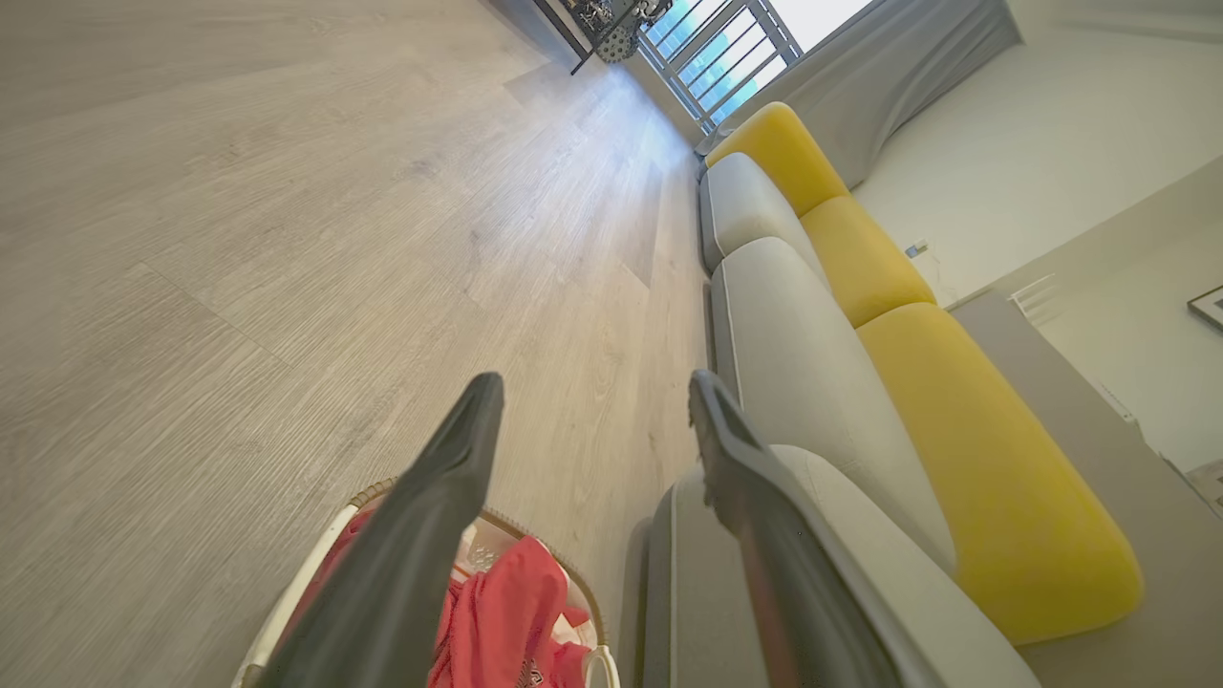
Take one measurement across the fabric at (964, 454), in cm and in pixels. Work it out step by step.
True size ≈ 116.3 cm
Endpoints: (868, 323), (1093, 629)
Size in the image = sqrt((1093 - 868)^2 + (629 - 323)^2) = 380 px
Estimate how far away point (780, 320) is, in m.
1.349
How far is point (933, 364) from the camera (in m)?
1.584
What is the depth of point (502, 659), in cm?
40.2
